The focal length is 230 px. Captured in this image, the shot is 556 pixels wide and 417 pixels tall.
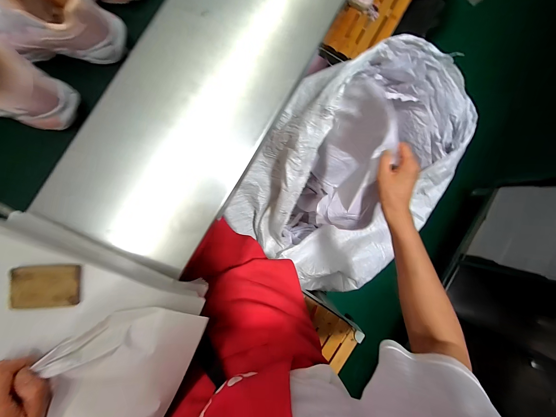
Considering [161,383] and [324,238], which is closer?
[161,383]

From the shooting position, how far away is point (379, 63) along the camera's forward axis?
1.722 ft

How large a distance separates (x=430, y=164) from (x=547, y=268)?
652 millimetres

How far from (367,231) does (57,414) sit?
72.1 cm

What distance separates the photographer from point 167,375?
29.9 cm

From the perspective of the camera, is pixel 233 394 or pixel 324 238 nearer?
pixel 233 394

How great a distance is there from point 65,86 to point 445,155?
0.793 meters

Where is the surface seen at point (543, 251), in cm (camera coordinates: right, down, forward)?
(92.3, 15.1, 81.5)

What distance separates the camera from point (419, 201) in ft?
2.196

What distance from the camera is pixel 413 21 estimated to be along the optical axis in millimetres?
1074

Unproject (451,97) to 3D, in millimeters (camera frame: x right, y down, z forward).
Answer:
(439, -280, 592)

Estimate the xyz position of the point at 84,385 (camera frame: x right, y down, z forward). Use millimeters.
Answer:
(-234, 215, 284)

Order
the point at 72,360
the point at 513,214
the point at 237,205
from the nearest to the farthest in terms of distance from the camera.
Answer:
the point at 72,360 < the point at 237,205 < the point at 513,214

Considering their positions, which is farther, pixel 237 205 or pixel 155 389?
pixel 237 205

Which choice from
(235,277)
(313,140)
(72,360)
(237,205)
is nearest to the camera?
(72,360)

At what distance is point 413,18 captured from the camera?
1.058m

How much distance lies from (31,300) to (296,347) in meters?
0.354

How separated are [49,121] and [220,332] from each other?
42.2 centimetres

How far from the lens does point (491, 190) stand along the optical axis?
1097 millimetres

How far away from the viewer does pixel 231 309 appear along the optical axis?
425 millimetres

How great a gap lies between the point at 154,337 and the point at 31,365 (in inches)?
4.93

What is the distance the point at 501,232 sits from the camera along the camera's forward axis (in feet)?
3.245

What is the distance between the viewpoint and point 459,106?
1.952 ft
